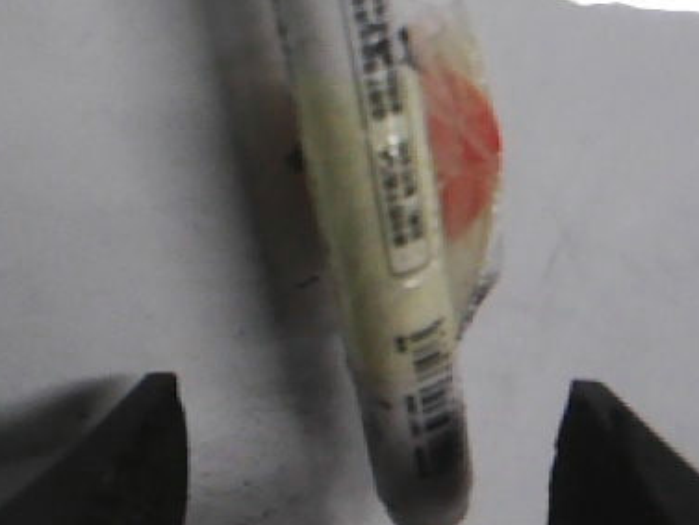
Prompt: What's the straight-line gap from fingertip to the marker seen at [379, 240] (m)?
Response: The marker seen at [379, 240] is 0.028 m away.

